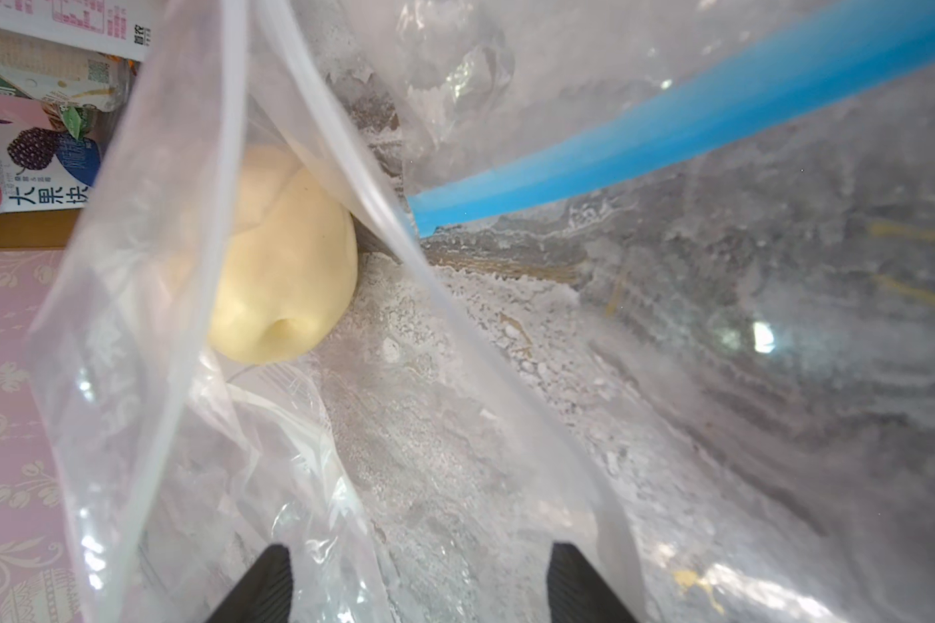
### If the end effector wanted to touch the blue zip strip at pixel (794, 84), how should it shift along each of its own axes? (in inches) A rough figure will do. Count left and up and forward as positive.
(-3, 3, 1)

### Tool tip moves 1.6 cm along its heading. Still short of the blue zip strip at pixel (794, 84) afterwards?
Yes

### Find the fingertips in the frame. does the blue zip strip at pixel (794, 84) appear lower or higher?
Higher

